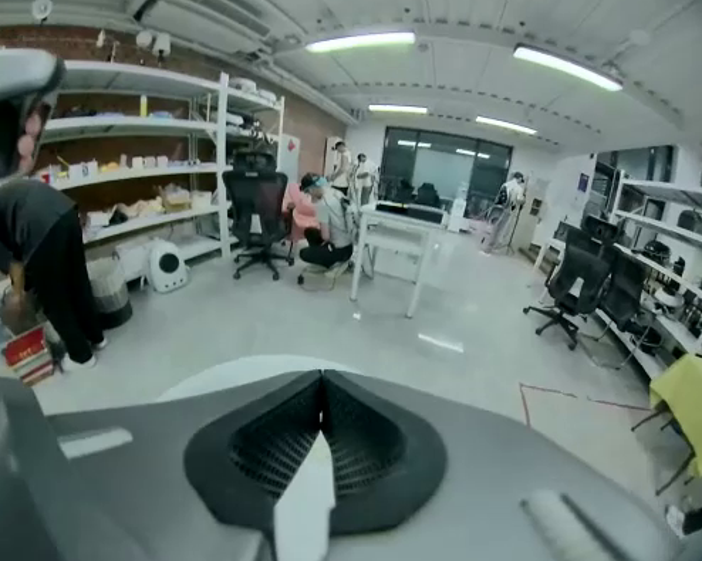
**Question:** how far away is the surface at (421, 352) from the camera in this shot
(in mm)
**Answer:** 1429 mm

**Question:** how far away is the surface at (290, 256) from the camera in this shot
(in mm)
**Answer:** 2353 mm

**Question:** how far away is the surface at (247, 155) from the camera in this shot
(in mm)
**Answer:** 1326 mm

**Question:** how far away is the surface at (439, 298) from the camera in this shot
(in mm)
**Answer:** 2111 mm

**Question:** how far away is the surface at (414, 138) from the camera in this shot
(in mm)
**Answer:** 4915 mm

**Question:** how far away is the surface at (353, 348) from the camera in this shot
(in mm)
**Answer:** 1390 mm

